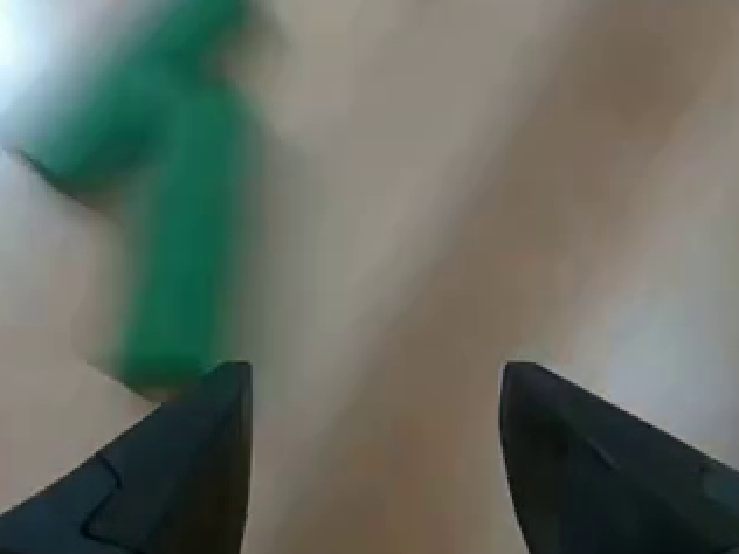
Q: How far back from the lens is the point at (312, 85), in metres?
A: approx. 0.196 m
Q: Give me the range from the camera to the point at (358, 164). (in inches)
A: approx. 7.2 in
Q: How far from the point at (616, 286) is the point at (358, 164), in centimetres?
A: approx. 6.5 cm
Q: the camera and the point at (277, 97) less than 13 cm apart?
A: no
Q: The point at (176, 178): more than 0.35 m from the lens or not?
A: no
